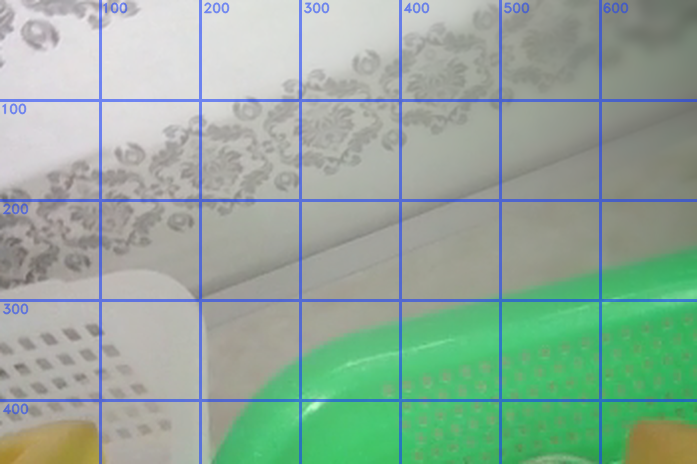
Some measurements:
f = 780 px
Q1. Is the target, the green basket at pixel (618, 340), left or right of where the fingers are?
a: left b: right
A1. b

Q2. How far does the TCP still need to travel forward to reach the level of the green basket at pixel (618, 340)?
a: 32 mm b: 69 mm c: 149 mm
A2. c

